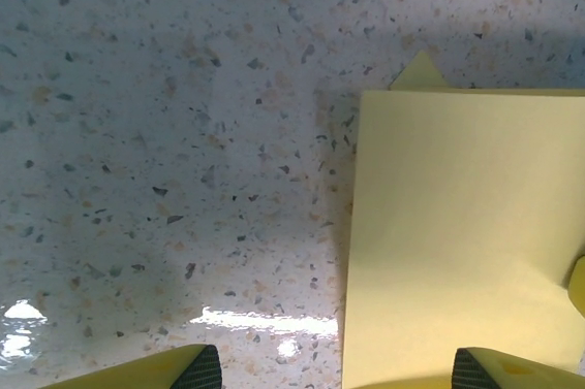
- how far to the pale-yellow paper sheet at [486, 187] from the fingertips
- Approximately 6.4 cm.
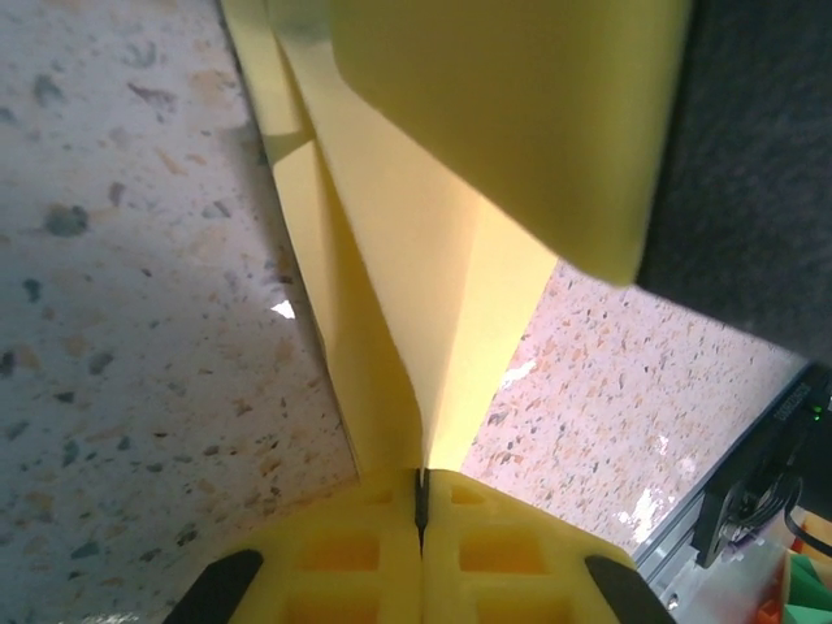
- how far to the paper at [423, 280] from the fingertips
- Approximately 4.1 cm.
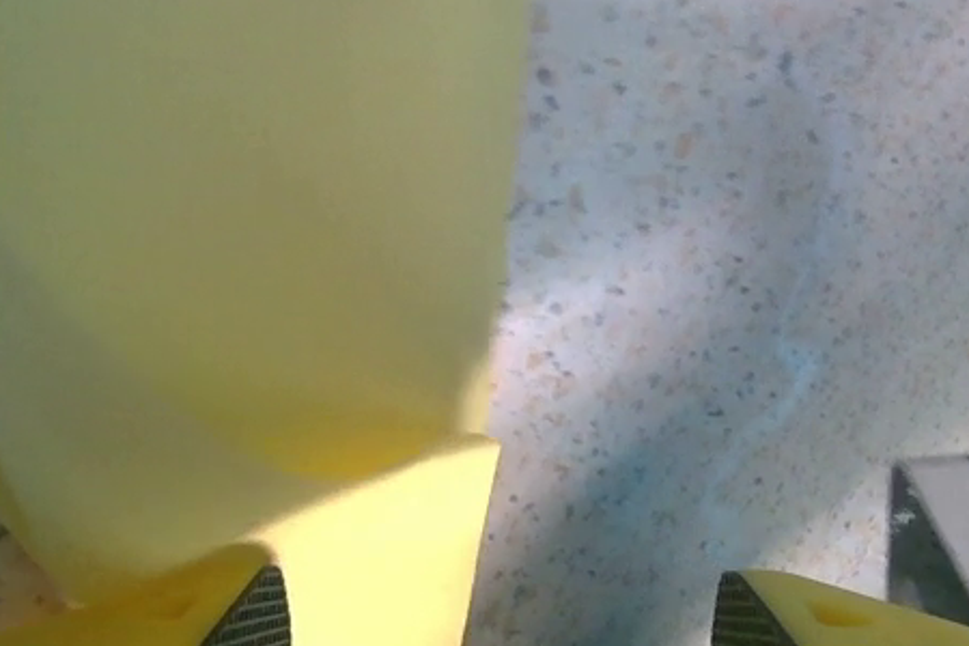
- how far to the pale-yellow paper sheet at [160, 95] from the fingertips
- Approximately 6.3 cm.
